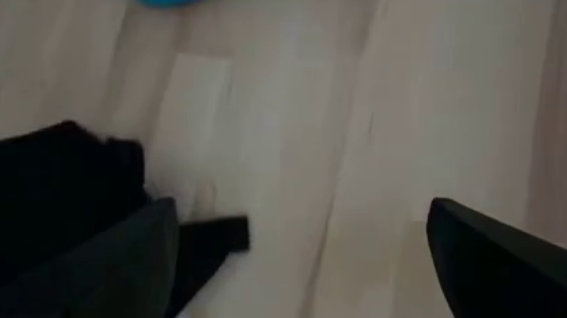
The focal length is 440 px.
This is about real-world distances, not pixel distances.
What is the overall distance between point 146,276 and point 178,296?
0.18 meters

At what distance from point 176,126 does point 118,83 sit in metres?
0.06

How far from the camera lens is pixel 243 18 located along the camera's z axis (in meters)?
0.31

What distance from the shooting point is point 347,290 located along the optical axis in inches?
10.91

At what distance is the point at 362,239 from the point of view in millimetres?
280

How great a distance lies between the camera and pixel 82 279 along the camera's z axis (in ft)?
0.21

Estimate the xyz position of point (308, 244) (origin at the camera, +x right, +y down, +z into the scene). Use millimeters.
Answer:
(15, 54, 284)

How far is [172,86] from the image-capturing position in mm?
315

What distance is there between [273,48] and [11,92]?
21.2 centimetres

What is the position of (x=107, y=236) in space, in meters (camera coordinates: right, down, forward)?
(-0.033, 0.015, 0.081)

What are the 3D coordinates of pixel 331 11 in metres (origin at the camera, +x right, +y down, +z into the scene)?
(0.033, -0.102, 0.304)

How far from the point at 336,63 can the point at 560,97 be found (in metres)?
0.14

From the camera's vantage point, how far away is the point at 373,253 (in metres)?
0.28

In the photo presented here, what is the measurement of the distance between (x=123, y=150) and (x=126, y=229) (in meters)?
0.23

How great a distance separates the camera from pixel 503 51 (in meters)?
0.28

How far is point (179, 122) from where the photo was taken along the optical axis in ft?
1.02

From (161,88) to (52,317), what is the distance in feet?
0.91

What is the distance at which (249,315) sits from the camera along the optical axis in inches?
11.17
